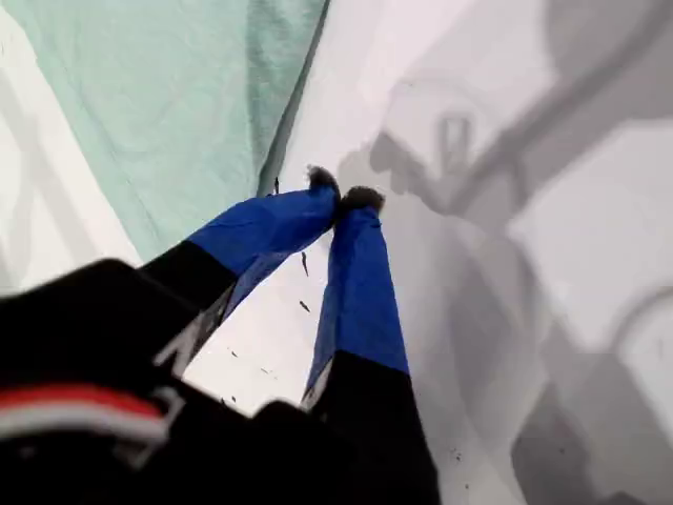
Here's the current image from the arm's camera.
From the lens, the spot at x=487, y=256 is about 13.5 cm away.
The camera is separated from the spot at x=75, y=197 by 30.8 cm.
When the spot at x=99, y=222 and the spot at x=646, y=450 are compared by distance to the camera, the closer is the spot at x=646, y=450.
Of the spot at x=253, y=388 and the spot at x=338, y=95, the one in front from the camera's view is the spot at x=338, y=95.
